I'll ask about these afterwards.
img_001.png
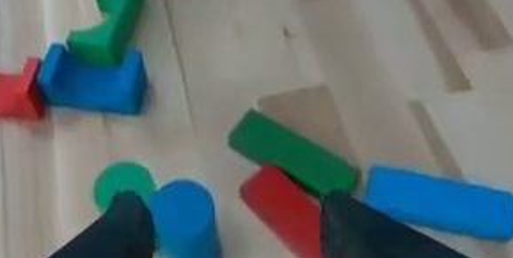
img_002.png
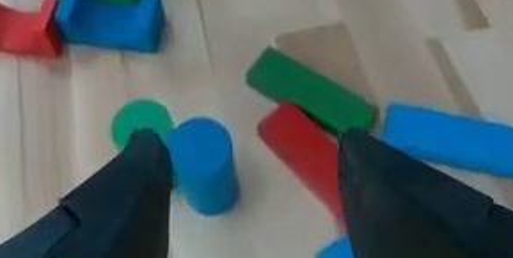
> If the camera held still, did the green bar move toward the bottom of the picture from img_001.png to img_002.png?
no
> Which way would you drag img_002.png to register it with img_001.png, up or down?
down
